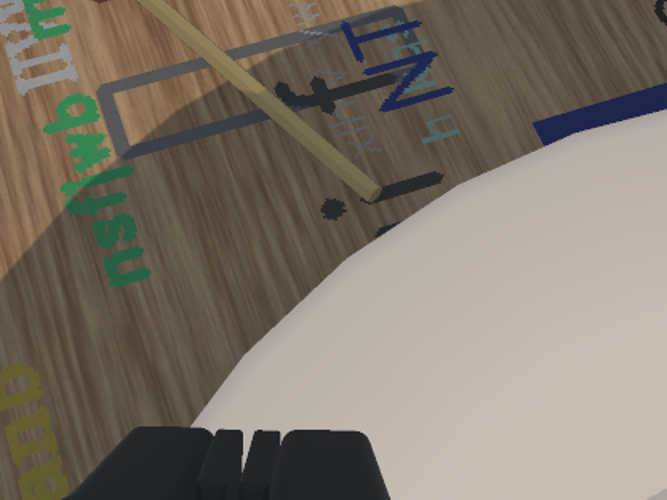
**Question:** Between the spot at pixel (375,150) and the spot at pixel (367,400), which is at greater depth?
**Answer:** Between the spot at pixel (375,150) and the spot at pixel (367,400), the more distant from the lens is the spot at pixel (375,150).

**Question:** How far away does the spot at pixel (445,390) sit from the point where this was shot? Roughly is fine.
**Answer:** From where the picture was taken, the spot at pixel (445,390) is about 203 mm away.

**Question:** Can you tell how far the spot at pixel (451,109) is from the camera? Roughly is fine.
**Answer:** From the lens, the spot at pixel (451,109) is about 246 mm away.

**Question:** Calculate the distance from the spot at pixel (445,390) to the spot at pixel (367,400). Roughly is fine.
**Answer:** A straight line from the spot at pixel (445,390) to the spot at pixel (367,400) would be 13 mm long.

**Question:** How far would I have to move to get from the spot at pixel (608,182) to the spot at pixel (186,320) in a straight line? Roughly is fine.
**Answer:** As the crow flies, the spot at pixel (608,182) to the spot at pixel (186,320) is 73 mm.

